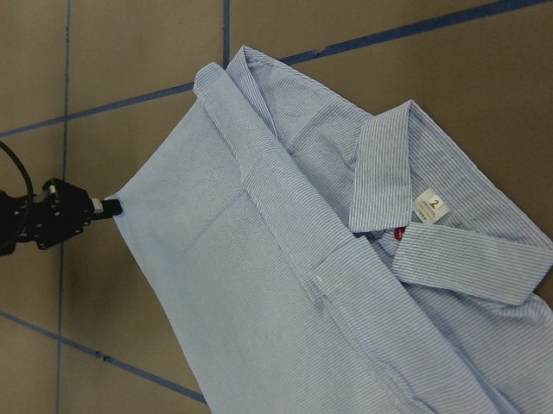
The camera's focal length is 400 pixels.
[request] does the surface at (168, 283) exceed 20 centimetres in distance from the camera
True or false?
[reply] True
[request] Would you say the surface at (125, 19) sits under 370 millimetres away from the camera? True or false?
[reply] False
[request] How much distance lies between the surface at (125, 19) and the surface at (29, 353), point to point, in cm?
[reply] 63.2 centimetres
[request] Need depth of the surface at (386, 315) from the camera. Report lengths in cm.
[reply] 32.9 centimetres
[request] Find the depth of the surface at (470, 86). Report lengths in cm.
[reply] 31.8 centimetres
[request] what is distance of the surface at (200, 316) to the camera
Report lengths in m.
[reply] 0.479 metres
